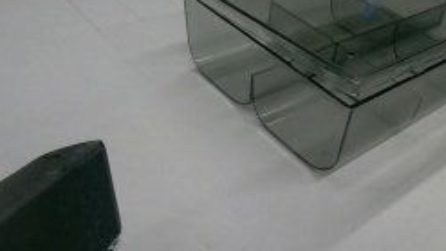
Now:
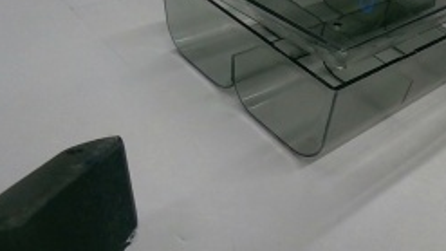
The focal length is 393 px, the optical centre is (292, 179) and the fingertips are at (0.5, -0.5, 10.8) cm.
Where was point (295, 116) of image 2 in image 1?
[311, 132]
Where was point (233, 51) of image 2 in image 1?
[252, 70]
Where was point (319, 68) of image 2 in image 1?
[334, 87]
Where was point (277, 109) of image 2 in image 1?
[294, 125]
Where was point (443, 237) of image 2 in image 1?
out of view
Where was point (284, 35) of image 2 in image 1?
[298, 57]
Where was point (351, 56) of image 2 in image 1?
[364, 84]
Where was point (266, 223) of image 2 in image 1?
[284, 232]
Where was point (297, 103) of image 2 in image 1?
[313, 120]
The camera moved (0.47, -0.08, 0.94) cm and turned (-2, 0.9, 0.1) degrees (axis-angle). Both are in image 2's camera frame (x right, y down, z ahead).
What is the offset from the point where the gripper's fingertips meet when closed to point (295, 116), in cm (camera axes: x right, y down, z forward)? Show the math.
Match in image 1: (311, 132)
Lens distortion: small
Corrected for the turn = (311, 132) rotated by (2, -0.9, -0.1) degrees = (305, 118)
Parallax in x = 305 - 295 = 10 px
Pixels from centre = 305 - 292 = 13 px
Depth = (focal length · move right - pixels from centre · move ahead) / parallax = (393 · 0.47 - 13 · 0.94) / 10 = (184.71 - 12.22) / 10 = 172.49 / 10 = 17.2 cm
Right of the camera = (x - centre x) · depth / focal length = (295 - 292) · 17.2 / 393 = 0.1 cm
Down from the camera = (y - centre y) · depth / focal length = (116 - 179) · 17.2 / 393 = -2.8 cm
From the fingertips = (right, down, depth) - fingertips = (0.1, -2.8, 17.2) - (0.5, -0.5, 10.8) = (-0.4, -2.3, 6.4) cm
If I closed now, would that point be between the fingertips? no
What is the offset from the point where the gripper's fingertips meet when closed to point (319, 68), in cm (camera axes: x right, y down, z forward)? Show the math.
Match in image 1: (334, 87)
Lens distortion: small
Corrected for the turn = (334, 87) rotated by (2, -0.9, -0.1) degrees = (328, 72)
Parallax in x = 328 - 319 = 9 px, too small to triangulate
Estimated depth ≈ 15.1 cm
Right of the camera = (x - centre x) · depth / focal length = (319 - 292) · 15.1 / 393 = 1.0 cm
Down from the camera = (y - centre y) · depth / focal length = (68 - 179) · 15.1 / 393 = -4.3 cm
From the fingertips = (right, down, depth) - fingertips = (1.0, -4.3, 15.1) - (0.5, -0.5, 10.8) = (0.5, -3.8, 4.3) cm
If I closed now, would that point be between the fingertips? no
